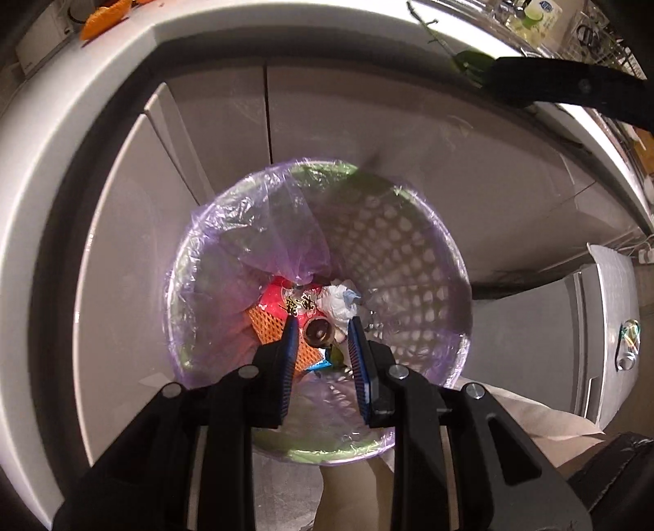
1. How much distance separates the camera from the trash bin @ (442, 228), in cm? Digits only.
22.2
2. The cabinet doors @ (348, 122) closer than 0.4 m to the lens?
yes
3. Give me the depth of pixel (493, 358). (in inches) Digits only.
22.0
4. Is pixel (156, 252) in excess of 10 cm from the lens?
yes
